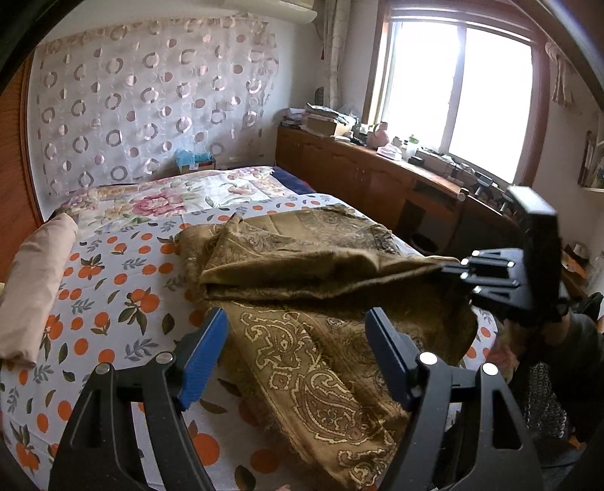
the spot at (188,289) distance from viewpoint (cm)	24.5
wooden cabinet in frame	YES
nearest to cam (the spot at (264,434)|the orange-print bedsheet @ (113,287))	spot at (264,434)
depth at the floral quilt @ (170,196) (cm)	101.7
